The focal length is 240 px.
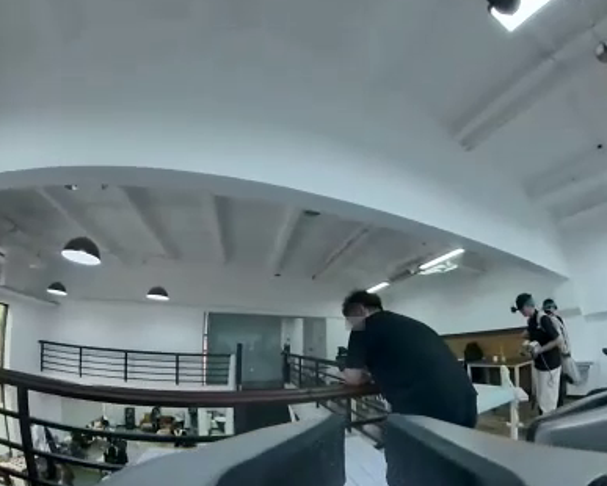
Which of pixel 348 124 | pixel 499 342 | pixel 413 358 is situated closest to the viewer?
pixel 413 358

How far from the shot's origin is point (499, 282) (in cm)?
378.1

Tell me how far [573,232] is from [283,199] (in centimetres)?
469.4

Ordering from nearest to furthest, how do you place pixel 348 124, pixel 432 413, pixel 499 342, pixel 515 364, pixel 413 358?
1. pixel 432 413
2. pixel 413 358
3. pixel 348 124
4. pixel 515 364
5. pixel 499 342

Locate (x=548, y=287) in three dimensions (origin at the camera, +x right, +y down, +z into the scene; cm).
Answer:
(427.8, 56.0, 278.7)

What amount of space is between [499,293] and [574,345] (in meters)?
1.811

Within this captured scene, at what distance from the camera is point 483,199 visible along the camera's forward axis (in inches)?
82.12

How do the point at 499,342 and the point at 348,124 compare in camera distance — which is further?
the point at 499,342

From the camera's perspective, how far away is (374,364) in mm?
1026

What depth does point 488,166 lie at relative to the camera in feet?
7.623

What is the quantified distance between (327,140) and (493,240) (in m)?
1.834

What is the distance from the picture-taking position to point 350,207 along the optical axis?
5.359ft

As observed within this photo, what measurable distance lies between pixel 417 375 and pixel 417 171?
1673 mm

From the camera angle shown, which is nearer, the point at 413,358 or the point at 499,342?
the point at 413,358

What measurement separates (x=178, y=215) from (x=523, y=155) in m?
5.476

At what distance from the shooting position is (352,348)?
3.718 ft

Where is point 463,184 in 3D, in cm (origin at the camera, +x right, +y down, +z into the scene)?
(153.6, -66.1, 205.1)

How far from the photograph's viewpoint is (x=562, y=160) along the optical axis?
2.019 metres

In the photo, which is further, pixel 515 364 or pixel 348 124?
pixel 515 364

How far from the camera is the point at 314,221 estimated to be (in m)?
4.439

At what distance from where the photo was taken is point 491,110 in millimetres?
1900

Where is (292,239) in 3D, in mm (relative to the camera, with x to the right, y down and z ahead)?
(-229, -84, 5049)

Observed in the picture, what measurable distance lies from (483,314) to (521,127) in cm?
377.8
